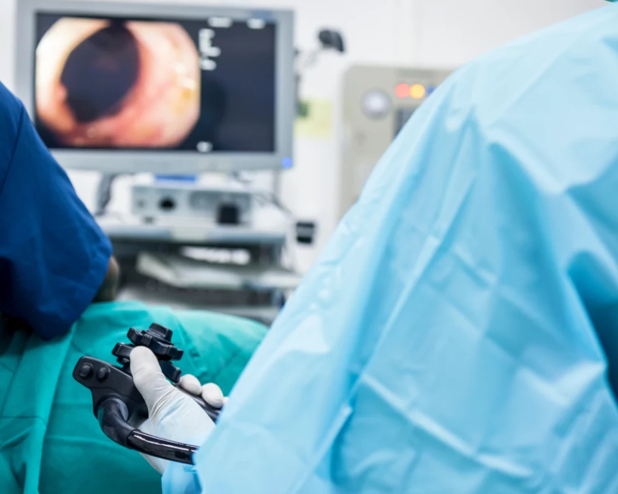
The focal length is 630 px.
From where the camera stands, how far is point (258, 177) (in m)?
2.86

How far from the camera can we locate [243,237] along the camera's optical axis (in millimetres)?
1605

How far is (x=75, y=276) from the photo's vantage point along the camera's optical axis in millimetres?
766

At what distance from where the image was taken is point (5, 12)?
8.16 feet

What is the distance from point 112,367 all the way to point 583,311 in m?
0.45

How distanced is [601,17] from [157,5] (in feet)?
4.94

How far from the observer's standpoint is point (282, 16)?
1742 millimetres

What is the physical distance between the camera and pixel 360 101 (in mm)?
2529

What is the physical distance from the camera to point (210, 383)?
0.73 m

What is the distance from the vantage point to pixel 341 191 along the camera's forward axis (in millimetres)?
2544

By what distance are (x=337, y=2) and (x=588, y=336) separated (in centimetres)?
285

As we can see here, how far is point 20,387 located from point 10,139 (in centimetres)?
28

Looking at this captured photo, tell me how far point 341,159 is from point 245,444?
2.23 m

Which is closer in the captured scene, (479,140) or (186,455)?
(479,140)

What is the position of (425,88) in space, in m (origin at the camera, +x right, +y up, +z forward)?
(0.47, 0.65, 2.55)

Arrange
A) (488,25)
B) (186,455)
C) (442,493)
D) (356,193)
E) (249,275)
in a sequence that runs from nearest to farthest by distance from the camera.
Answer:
(442,493) → (186,455) → (249,275) → (356,193) → (488,25)

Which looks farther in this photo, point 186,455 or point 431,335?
point 186,455

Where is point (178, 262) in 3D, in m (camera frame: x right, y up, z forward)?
(-0.33, -0.04, 1.60)

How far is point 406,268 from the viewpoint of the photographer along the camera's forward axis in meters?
0.41

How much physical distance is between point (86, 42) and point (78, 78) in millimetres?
97

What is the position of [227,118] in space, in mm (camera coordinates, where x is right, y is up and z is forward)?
(-227, 356, 1737)

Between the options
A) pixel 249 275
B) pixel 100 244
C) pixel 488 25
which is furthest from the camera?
pixel 488 25

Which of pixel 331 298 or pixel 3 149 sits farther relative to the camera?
pixel 3 149
